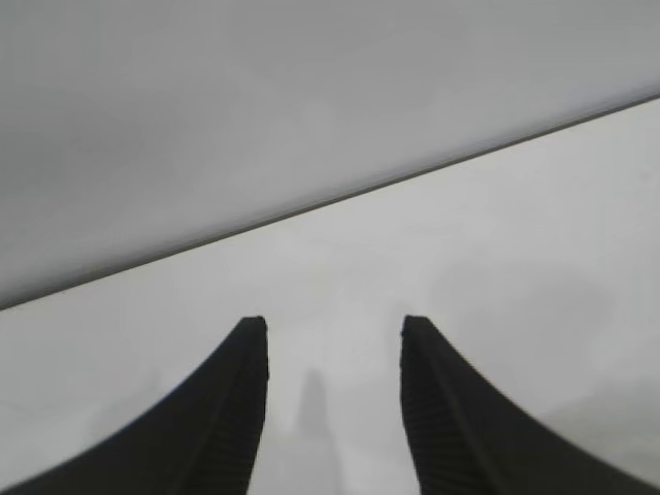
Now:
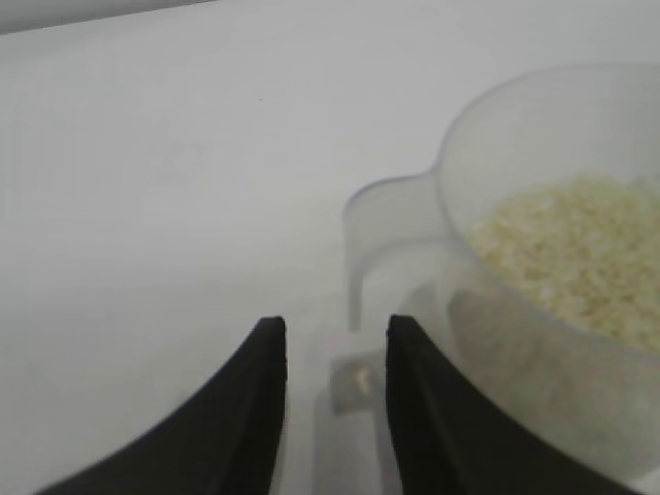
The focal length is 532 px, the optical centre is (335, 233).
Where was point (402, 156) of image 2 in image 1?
out of view
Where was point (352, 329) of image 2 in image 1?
out of view
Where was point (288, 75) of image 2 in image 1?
out of view
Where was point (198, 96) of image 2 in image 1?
out of view
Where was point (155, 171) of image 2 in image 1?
out of view
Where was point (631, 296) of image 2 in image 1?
out of view
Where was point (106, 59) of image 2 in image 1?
out of view
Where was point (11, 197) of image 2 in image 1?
out of view
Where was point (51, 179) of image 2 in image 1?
out of view
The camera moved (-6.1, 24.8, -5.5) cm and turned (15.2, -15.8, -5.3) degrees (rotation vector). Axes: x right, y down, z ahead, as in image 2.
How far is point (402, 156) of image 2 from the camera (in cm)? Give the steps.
Same point in image 1: out of view, so can't triangulate
Depth by eye: about 22.5 cm
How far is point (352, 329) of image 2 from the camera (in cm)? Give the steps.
Same point in image 1: out of view, so can't triangulate
Depth by eye: about 17.4 cm
